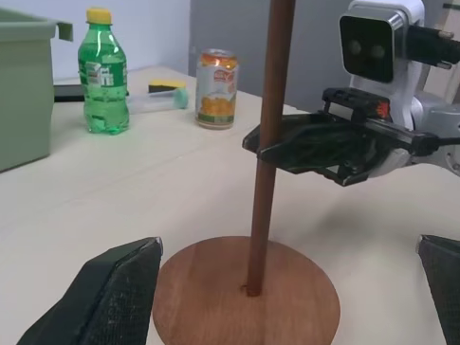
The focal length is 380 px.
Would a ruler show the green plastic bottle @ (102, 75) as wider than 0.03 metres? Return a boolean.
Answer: True
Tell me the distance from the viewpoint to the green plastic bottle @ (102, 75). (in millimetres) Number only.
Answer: 474
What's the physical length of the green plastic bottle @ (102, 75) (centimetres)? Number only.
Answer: 15.2
